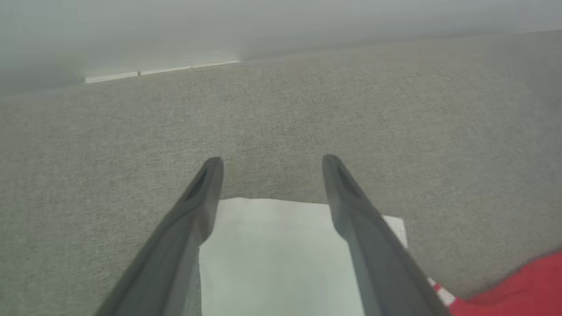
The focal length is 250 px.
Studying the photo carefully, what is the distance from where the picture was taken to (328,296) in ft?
0.544

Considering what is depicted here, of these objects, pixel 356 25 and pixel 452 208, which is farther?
pixel 356 25

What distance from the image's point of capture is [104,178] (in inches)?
7.20

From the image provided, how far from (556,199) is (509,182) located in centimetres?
4.6

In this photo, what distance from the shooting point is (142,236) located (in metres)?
0.170

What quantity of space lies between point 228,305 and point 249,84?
0.568ft

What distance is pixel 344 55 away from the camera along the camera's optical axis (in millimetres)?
251

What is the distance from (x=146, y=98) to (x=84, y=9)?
0.804 feet

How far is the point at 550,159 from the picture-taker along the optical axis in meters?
0.219

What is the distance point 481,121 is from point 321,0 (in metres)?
0.282

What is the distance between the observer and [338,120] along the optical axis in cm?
21.6

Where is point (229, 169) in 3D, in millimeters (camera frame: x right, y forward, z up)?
(-39, 191, -8)

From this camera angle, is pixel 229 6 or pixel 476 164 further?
pixel 229 6

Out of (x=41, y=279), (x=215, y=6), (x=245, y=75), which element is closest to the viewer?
(x=41, y=279)

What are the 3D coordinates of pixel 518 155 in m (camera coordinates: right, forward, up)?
(0.213, 0.217, 0.002)

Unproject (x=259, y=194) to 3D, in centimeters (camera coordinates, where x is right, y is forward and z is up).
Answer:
(-1.5, 18.5, -2.6)

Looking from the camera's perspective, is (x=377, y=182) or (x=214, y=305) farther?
(x=377, y=182)

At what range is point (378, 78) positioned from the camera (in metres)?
0.241

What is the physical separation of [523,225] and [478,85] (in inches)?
5.57

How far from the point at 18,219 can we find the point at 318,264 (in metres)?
0.206

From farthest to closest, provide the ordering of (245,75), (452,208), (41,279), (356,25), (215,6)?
(356,25) > (215,6) > (245,75) > (452,208) > (41,279)

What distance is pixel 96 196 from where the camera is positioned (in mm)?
178

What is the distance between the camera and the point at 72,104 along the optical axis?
20.7cm
